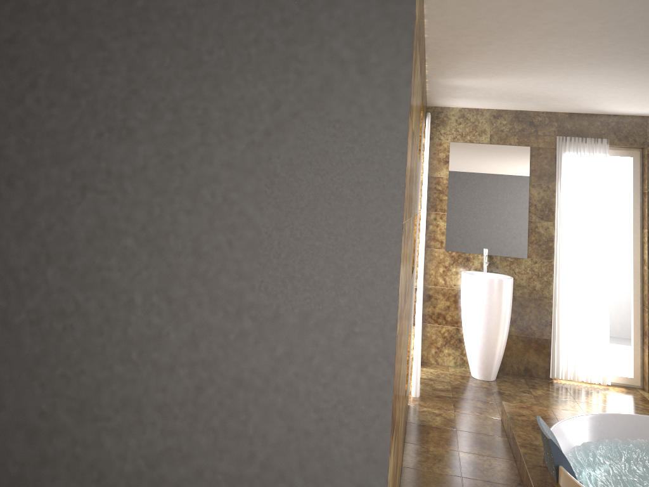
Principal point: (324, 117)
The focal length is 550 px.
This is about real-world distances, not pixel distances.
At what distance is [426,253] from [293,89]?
394 cm

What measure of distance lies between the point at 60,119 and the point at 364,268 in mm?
1261

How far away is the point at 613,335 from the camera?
7277 millimetres

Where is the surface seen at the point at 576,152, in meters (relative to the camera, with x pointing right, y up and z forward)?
(2.42, -0.34, 5.27)

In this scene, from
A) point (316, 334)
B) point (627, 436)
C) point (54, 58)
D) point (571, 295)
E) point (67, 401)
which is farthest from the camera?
point (571, 295)

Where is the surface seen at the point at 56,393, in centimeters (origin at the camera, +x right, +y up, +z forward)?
(-93, -96, 191)

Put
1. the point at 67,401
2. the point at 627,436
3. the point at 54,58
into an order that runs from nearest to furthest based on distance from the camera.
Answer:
1. the point at 67,401
2. the point at 54,58
3. the point at 627,436

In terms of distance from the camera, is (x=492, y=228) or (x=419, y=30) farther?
(x=492, y=228)

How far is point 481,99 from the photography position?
507cm

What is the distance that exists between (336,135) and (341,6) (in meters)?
0.46

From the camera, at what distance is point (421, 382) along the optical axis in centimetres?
467

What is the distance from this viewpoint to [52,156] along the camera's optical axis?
2055 millimetres

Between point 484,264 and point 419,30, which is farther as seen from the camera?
point 484,264

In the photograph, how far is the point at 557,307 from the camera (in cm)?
507

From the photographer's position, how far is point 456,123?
5557 mm

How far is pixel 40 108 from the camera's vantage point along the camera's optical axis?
6.87 feet

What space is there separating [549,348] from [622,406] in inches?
28.7

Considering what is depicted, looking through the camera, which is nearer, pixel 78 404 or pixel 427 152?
pixel 78 404

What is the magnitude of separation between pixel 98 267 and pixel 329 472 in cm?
103

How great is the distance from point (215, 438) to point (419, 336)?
2827mm

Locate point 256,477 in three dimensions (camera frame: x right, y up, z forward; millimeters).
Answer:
(-216, -1142, 1740)

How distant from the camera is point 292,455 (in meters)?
1.73

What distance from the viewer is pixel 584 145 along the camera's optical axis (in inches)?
207
